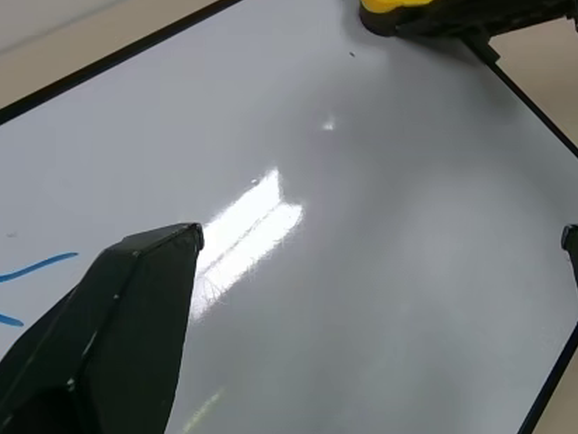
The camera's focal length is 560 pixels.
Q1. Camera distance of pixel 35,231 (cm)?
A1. Around 17.1 cm.

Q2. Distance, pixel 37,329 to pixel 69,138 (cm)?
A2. Around 12.9 cm.

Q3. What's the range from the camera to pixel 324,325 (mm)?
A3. Around 186 mm.

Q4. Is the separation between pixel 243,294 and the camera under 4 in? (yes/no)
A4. No.

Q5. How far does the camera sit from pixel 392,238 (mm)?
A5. Around 207 mm.

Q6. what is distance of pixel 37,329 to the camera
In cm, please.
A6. Around 7.0 cm.

